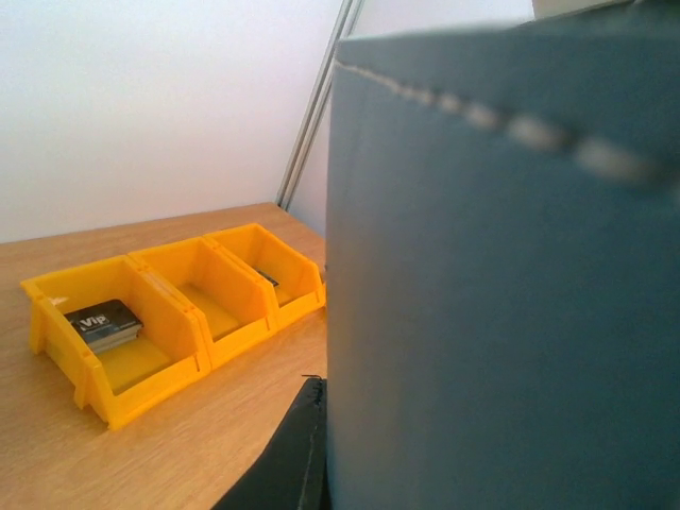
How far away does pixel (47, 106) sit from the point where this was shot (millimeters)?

524 millimeters.

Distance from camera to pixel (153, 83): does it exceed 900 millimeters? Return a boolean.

False

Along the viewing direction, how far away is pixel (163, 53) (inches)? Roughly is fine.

24 inches.

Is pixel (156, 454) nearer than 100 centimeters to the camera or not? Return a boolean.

True

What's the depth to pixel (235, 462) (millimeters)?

426 millimeters.

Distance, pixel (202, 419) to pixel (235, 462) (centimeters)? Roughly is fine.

6 centimeters.

